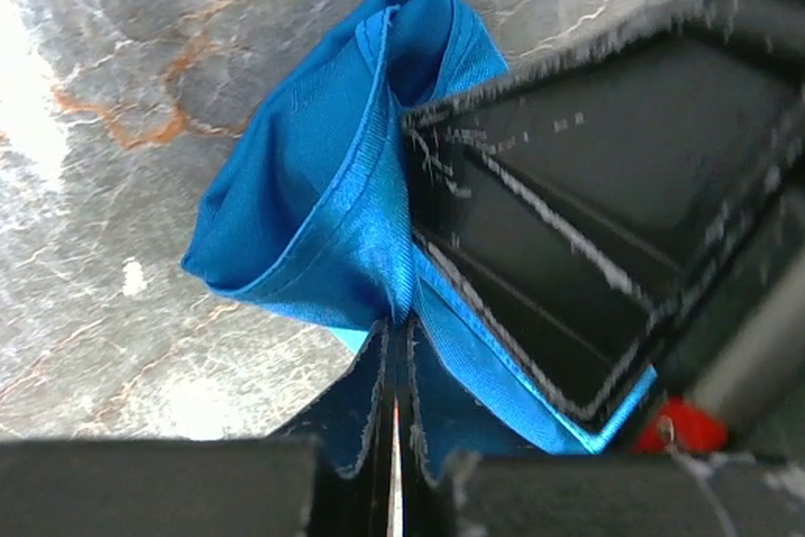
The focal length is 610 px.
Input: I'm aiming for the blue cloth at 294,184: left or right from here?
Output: Easy: left.
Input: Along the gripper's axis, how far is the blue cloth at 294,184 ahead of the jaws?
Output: Estimated 2 cm.
